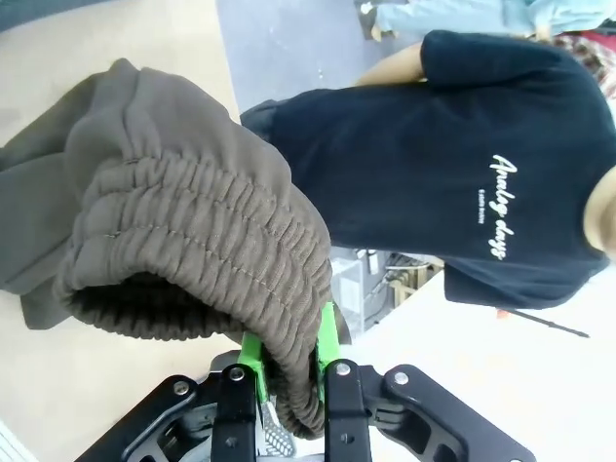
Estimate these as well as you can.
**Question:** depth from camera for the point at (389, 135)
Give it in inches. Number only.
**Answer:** 21.7

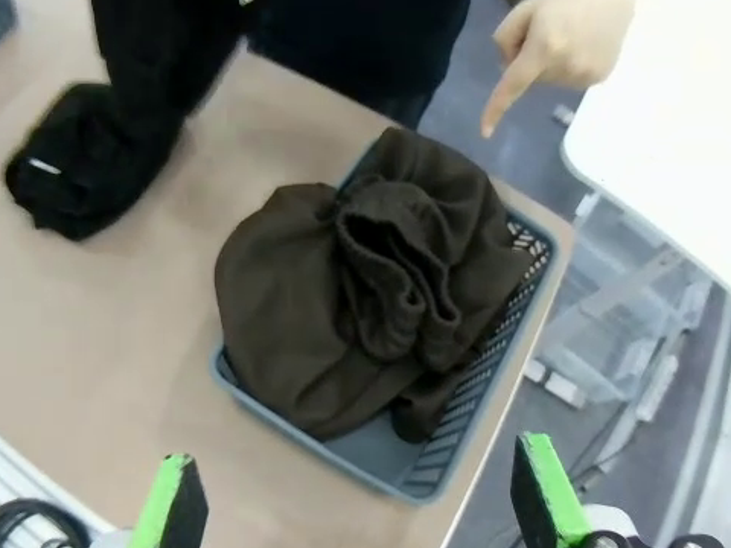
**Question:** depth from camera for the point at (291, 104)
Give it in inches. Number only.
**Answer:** 28.2

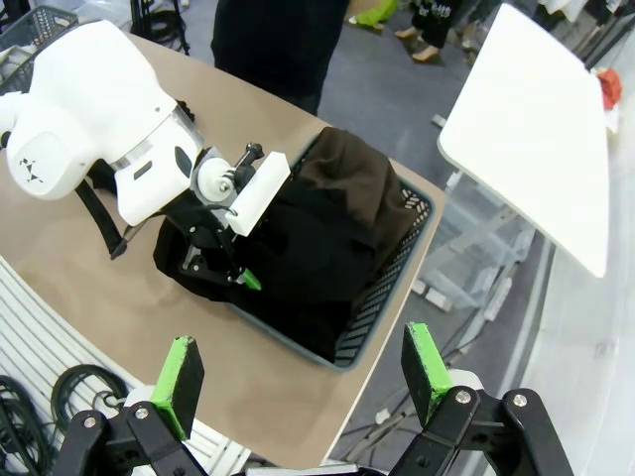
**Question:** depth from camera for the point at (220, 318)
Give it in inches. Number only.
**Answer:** 21.5

